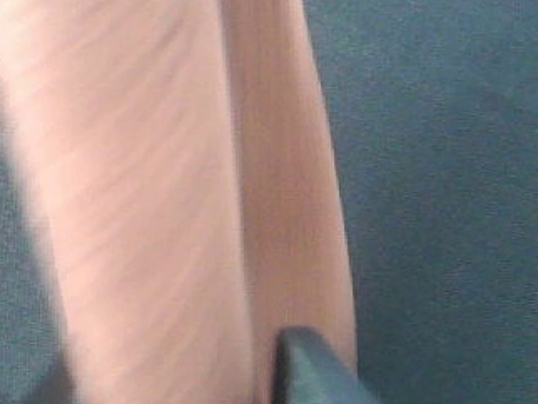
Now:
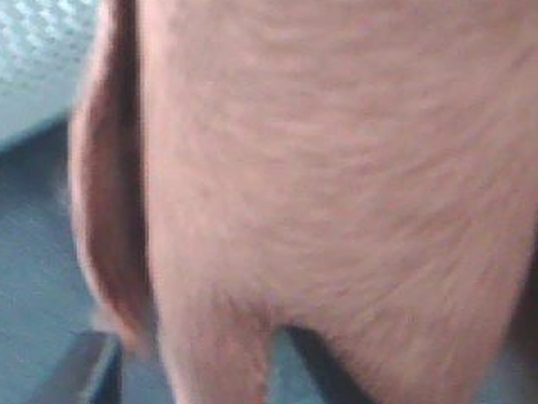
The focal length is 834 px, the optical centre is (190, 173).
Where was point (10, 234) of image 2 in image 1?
out of view
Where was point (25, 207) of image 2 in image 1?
out of view
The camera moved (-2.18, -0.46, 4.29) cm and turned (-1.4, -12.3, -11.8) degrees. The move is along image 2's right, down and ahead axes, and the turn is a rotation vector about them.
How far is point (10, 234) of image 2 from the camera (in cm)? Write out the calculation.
In image 1: out of view, so can't triangulate
Depth by eye: about 36.8 cm
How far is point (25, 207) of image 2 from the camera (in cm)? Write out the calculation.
In image 1: out of view, so can't triangulate
Depth by eye: about 37.5 cm
